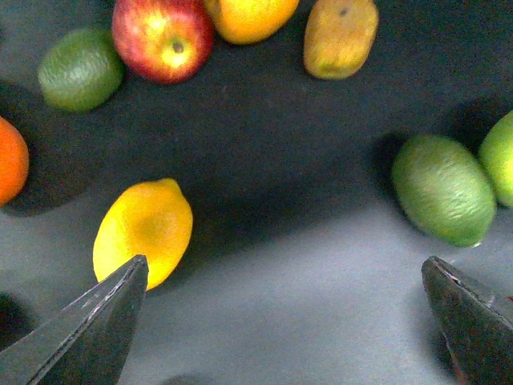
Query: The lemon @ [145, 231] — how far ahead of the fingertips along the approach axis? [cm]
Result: approx. 9.7 cm
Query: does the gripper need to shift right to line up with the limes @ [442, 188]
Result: yes
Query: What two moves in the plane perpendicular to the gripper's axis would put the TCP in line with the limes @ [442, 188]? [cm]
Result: right: 11.5 cm / down: 3.1 cm
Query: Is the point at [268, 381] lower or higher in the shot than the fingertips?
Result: lower
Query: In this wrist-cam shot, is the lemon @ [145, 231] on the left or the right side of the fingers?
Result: left
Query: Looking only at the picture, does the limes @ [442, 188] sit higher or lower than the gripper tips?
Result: higher
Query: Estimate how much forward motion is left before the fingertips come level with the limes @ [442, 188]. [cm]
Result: approx. 10.9 cm
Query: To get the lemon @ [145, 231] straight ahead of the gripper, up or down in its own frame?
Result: down
